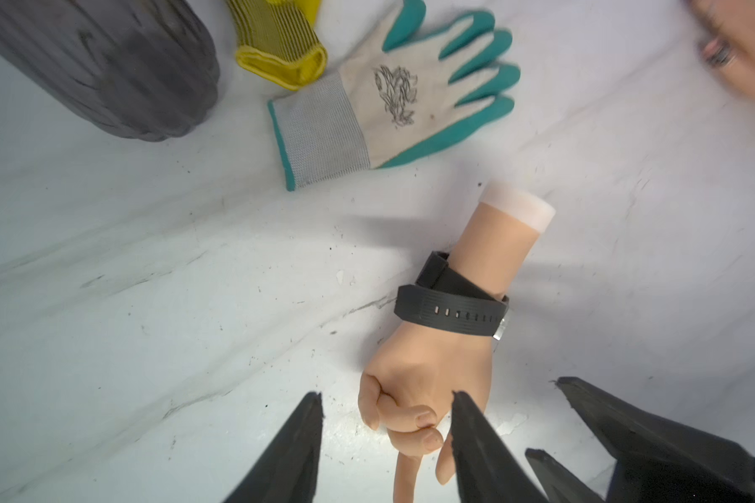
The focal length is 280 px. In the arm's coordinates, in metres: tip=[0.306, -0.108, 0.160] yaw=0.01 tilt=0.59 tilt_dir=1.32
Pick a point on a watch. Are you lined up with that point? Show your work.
Watch: pixel (445, 303)
Spot straight below the gripper: (362, 330)
Offset right in the picture ~ 0.045 m
Offset up in the picture ~ 0.027 m
Picture right, in the arm's axes = (cos(yaw), sin(yaw)) = (cos(0.01), sin(0.01)) = (1.000, 0.010)
Picture up, in the arm's axes = (-sin(yaw), cos(yaw)) = (-0.010, 1.000)
Move = offset right * picture right + offset up * picture up = 0.045 * (1.000, 0.010) + 0.027 * (-0.010, 1.000) = (0.045, 0.027) m
Goal = tip + move = (0.306, -0.108) + (0.045, 0.027) = (0.351, -0.081) m
Length of the move = sqrt(0.045**2 + 0.027**2) = 0.052 m
Lined up (within 0.02 m)? 0.052 >= 0.02, so no
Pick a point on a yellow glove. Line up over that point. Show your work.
Yellow glove: pixel (280, 49)
Spot straight below the gripper: (362, 330)
Offset right in the picture ~ -0.064 m
Offset up in the picture ~ 0.202 m
Picture right, in the arm's axes = (cos(yaw), sin(yaw)) = (cos(0.01), sin(0.01)) = (1.000, 0.010)
Picture up, in the arm's axes = (-sin(yaw), cos(yaw)) = (-0.010, 1.000)
Move = offset right * picture right + offset up * picture up = -0.064 * (1.000, 0.010) + 0.202 * (-0.010, 1.000) = (-0.066, 0.201) m
Goal = tip + move = (0.306, -0.108) + (-0.066, 0.201) = (0.240, 0.093) m
Length of the move = sqrt((-0.066)**2 + 0.201**2) = 0.212 m
Lined up before moving (within 0.02 m)? 0.212 >= 0.02, so no
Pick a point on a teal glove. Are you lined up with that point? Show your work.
Teal glove: pixel (412, 95)
Spot straight below the gripper: (362, 330)
Offset right in the picture ~ 0.040 m
Offset up in the picture ~ 0.184 m
Picture right, in the arm's axes = (cos(yaw), sin(yaw)) = (cos(0.01), sin(0.01)) = (1.000, 0.010)
Picture up, in the arm's axes = (-sin(yaw), cos(yaw)) = (-0.010, 1.000)
Move = offset right * picture right + offset up * picture up = 0.040 * (1.000, 0.010) + 0.184 * (-0.010, 1.000) = (0.038, 0.184) m
Goal = tip + move = (0.306, -0.108) + (0.038, 0.184) = (0.344, 0.076) m
Length of the move = sqrt(0.038**2 + 0.184**2) = 0.188 m
Lined up (within 0.02 m)? 0.188 >= 0.02, so no
